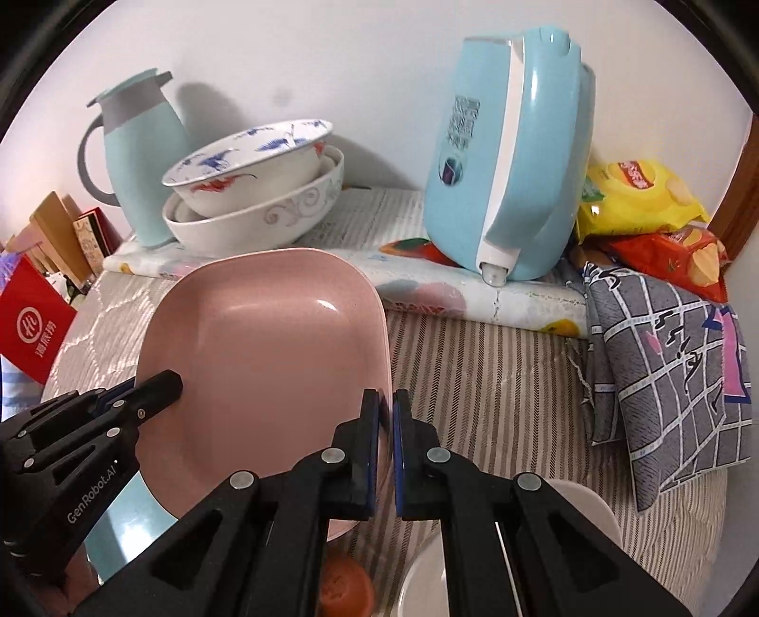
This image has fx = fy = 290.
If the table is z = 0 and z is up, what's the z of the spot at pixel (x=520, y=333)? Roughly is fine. About 0.00 meters.
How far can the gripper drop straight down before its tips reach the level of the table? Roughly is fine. About 0.07 meters.
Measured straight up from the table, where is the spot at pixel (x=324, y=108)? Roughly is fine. About 0.11 meters.
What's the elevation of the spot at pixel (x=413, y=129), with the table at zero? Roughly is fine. About 0.08 meters.
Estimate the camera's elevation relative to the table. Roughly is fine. About 0.19 meters.
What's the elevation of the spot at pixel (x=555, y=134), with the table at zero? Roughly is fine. About 0.16 meters.
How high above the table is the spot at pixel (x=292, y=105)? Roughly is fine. About 0.12 meters.
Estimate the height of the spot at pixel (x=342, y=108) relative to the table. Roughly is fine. About 0.10 meters.
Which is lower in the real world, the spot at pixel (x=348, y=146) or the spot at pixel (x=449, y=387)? The spot at pixel (x=449, y=387).
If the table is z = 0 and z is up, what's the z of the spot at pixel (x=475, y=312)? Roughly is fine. About 0.02 meters.
